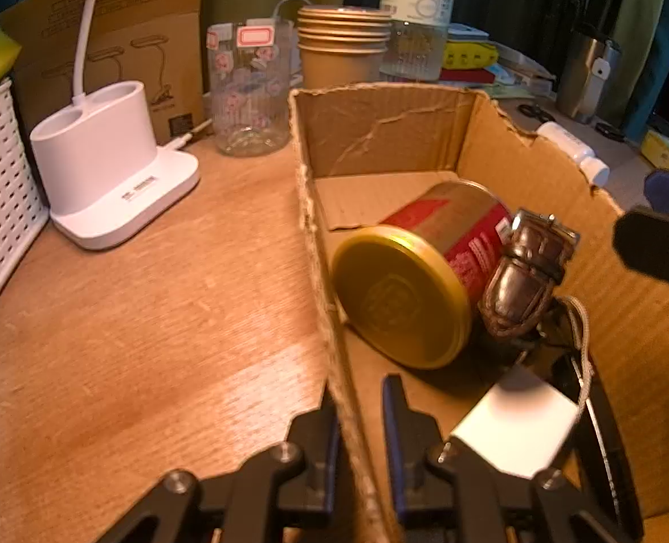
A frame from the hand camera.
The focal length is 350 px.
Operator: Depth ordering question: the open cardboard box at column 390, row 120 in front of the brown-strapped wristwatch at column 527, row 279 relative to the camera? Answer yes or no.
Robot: No.
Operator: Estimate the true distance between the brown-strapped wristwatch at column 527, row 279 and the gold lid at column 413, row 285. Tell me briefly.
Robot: Roughly 3.6 centimeters.
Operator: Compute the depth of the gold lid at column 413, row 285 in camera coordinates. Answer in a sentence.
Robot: That's 10.8 centimeters.
